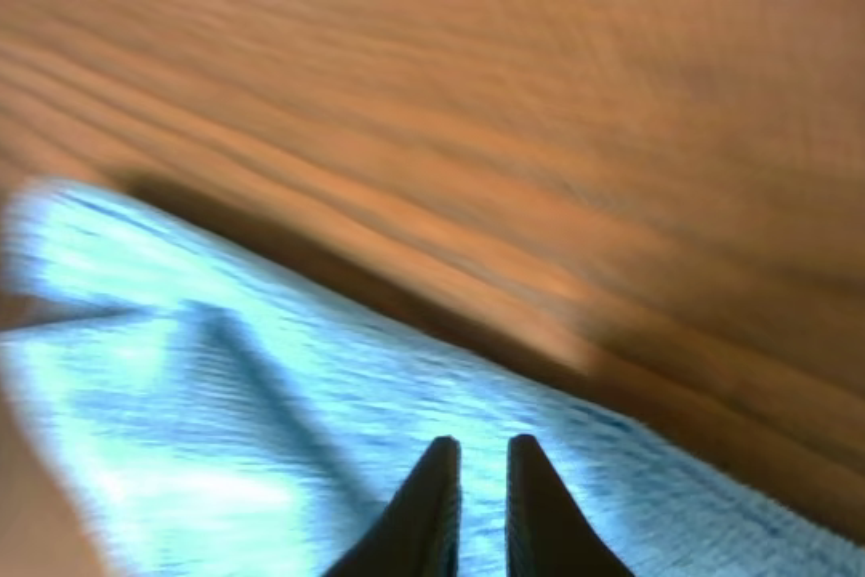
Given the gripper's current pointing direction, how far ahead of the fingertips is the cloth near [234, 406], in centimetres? 5.4 centimetres
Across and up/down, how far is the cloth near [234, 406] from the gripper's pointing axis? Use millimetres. 74 millimetres left, 27 millimetres down
